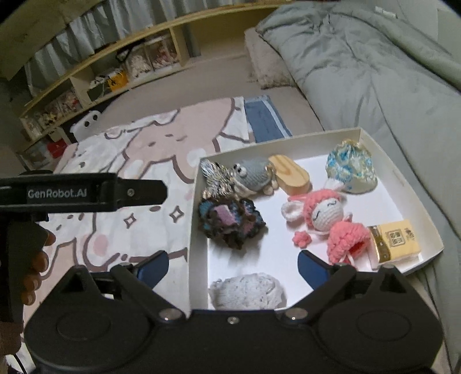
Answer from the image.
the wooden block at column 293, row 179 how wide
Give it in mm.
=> 48 mm
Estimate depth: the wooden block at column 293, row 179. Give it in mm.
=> 323 mm
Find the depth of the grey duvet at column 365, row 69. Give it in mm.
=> 392 mm
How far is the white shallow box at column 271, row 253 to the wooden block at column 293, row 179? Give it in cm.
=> 12.0 cm
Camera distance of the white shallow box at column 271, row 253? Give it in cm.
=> 27.6 cm
